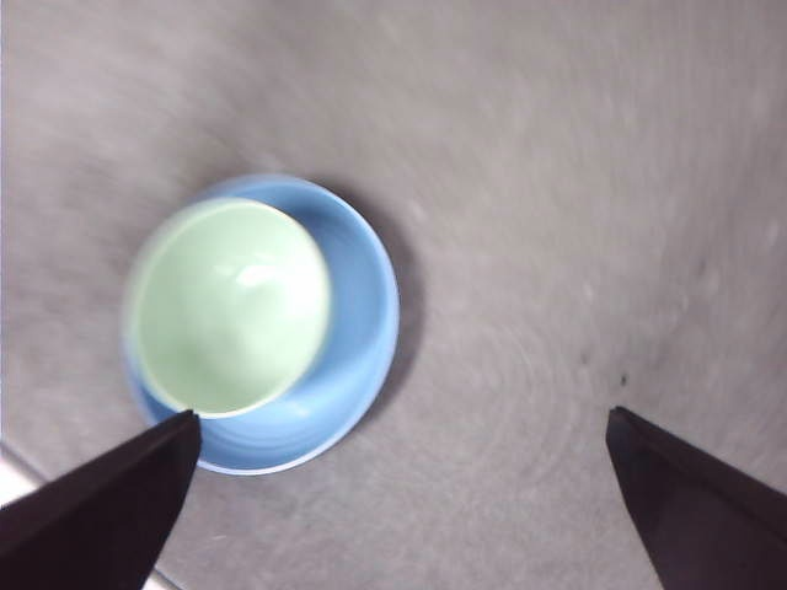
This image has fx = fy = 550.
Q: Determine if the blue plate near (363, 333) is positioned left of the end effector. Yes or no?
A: Yes
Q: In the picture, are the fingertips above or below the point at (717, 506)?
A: Above
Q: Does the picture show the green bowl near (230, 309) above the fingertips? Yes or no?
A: Yes
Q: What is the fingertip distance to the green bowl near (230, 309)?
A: 29.9 centimetres
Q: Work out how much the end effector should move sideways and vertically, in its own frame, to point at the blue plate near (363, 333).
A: 2.7 centimetres to the left, 8.7 centimetres down
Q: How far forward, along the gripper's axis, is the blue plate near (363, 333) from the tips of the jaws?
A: 23.1 centimetres
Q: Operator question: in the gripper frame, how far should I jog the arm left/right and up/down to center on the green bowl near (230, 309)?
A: 12.3 centimetres to the left, 8.1 centimetres down
